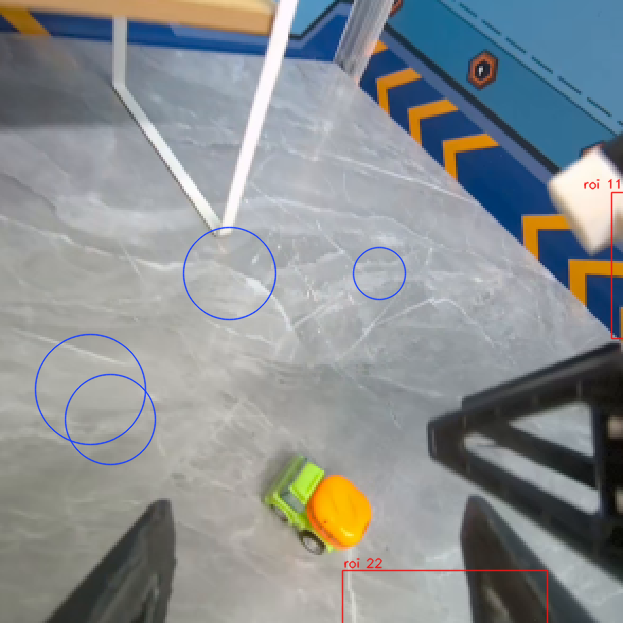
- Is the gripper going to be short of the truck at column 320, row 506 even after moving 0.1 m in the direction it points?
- No.
